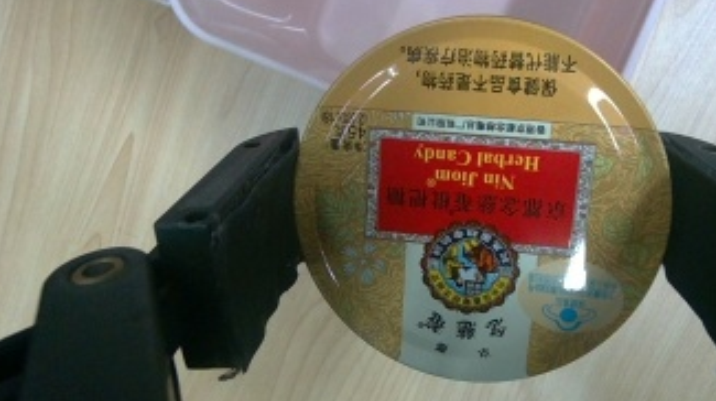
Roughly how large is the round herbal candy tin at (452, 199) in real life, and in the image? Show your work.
Actual span: about 6.7 cm
Endpoints: (298, 199), (668, 199)
Span in pixels = 668 - 298 = 370 px
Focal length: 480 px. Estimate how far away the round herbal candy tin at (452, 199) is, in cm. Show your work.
Depth = focal length * actual span / span in pixels = 480 * 6.7 / 370 = 8.7 cm
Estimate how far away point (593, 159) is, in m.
0.083
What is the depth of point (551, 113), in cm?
8.2
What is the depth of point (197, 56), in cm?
29.8
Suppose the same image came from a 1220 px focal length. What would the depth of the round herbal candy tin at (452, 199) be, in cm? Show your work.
Depth = focal length * actual span / span in pixels = 1220 * 6.7 / 370 = 22.1 cm
